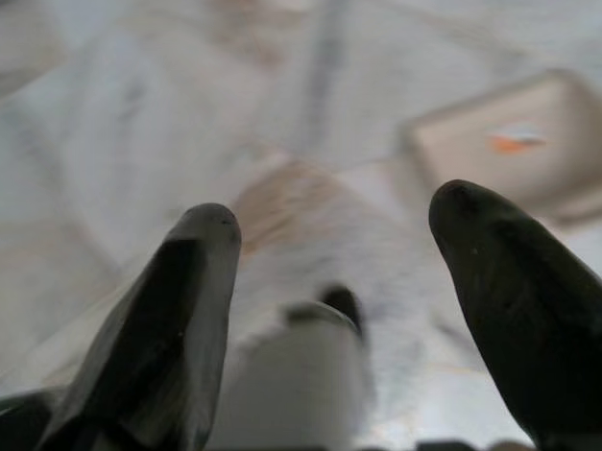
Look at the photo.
Query: Who's farther from the camera here, the beige dustpan-like tray at column 501, row 148 or pixel column 194, row 197? Reply in plain English.
Result: Probably pixel column 194, row 197.
Query: Tell me the distance between the beige dustpan-like tray at column 501, row 148 and pixel column 194, row 197. Answer in centimeters. Reply in plain English.
Result: It's about 52 cm.
Query: What distance separates pixel column 415, row 324 from the camera? Answer in centimeters. Reply in plain English.
Result: The camera is 58 cm from pixel column 415, row 324.
Query: what depth is pixel column 62, row 267 at
Answer in centimeters. Reply in plain English.
Result: The depth is 79 cm.
Query: Is pixel column 22, row 117 at less than 200 cm from the camera? (yes/no)
Result: yes
Query: how far pixel column 264, row 279 from pixel column 458, row 405
Answer in centimeters. Reply in plain English.
Result: 34 cm or so.
Query: Quick one: depth of pixel column 287, row 221? Answer in centimeters. Reply in plain English.
Result: I'd say 63 cm.
